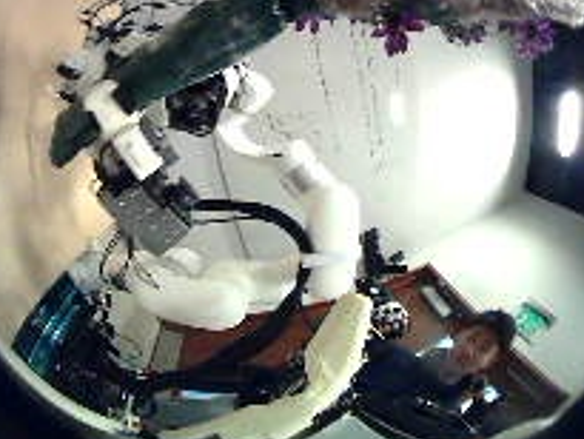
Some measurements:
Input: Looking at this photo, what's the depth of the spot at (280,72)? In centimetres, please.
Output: 79 centimetres
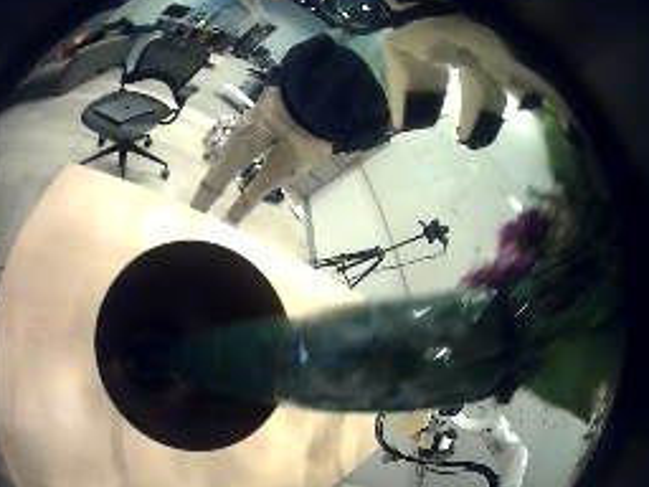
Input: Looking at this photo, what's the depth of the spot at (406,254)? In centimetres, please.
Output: 136 centimetres
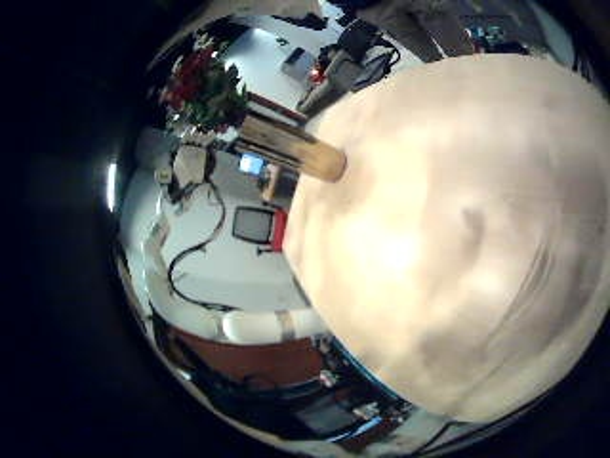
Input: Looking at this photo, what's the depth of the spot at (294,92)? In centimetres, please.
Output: 287 centimetres
